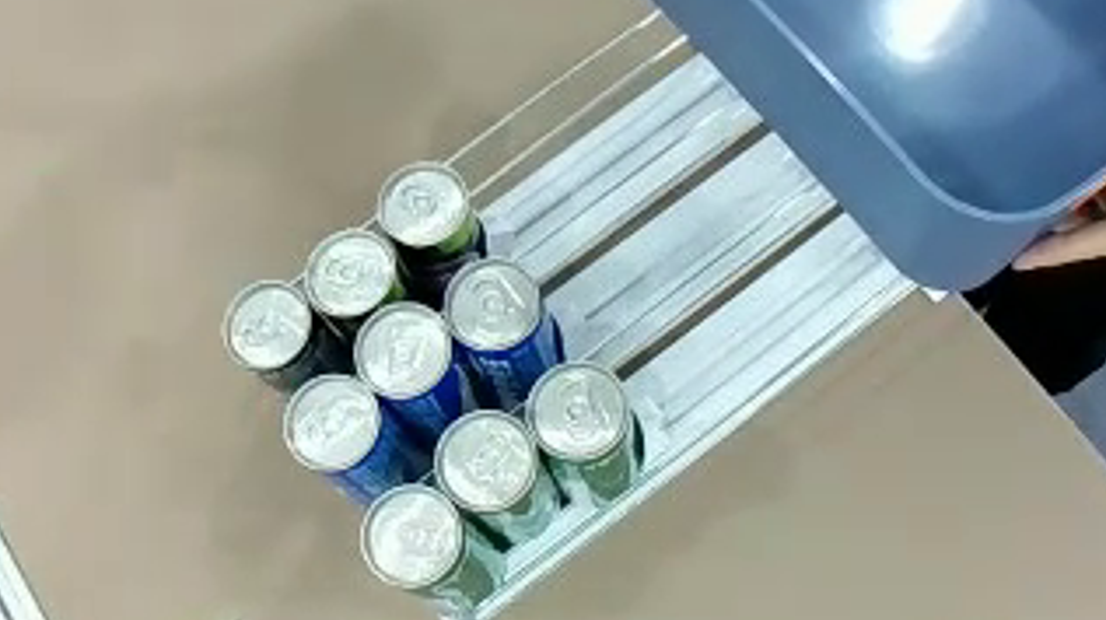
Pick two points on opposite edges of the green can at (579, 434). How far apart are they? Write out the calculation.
Physical size ≈ 4.9 cm
Edges: (544, 453), (631, 409)
Size in the image = √((631 - 544)² + (453 - 409)²) = 97 px
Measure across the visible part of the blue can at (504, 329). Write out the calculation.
Physical size ≈ 4.7 cm
Edges: (467, 353), (544, 305)
Size in the image = √((544 - 467)² + (353 - 305)²) = 91 px
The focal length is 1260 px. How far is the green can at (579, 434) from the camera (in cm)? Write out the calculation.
Distance = focal length × physical size / size in the image = 1260 × 4.9 / 97 = 63.6 cm
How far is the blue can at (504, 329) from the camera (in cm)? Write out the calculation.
Distance = focal length × physical size / size in the image = 1260 × 4.7 / 91 = 65.1 cm
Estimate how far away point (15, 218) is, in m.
0.87
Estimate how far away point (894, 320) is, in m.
0.77
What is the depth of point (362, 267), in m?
0.69
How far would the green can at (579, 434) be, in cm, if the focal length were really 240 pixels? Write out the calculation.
Distance = focal length × physical size / size in the image = 240 × 4.9 / 97 = 12.1 cm
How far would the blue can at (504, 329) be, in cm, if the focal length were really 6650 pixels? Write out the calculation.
Distance = focal length × physical size / size in the image = 6650 × 4.7 / 91 = 343.5 cm
